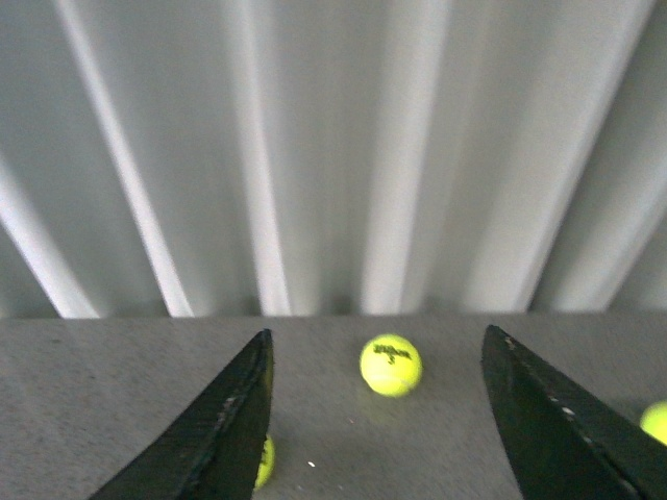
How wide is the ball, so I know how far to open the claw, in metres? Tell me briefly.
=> My estimate is 0.072 m.
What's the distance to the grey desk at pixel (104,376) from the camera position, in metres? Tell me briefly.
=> Somewhere near 0.500 m.
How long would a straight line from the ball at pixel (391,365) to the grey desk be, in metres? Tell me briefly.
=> 0.345 m
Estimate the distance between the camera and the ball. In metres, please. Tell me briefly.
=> About 0.463 m.
